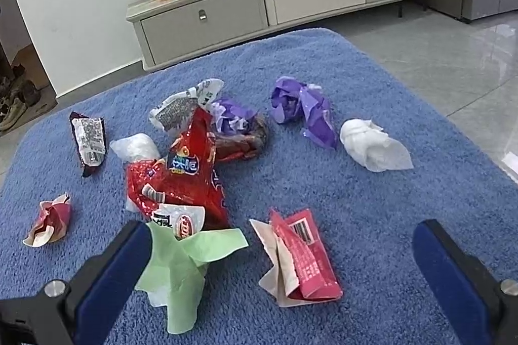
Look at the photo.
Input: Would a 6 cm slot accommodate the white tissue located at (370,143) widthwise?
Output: yes
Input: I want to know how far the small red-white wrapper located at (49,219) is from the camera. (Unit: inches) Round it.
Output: 9 in
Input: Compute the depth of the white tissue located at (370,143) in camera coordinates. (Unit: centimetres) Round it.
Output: 23 cm
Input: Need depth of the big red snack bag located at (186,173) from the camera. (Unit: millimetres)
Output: 222 mm
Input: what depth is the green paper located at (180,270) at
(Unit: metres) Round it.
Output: 0.17 m
